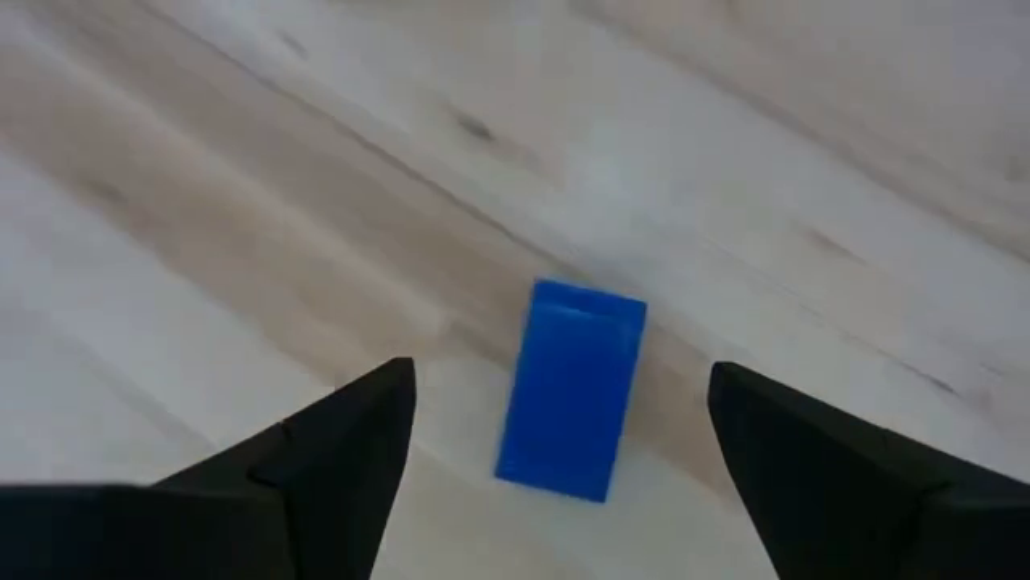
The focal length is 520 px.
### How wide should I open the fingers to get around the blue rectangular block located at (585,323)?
0.034 m

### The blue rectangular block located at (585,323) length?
0.062 m

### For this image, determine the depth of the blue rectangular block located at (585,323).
0.161 m

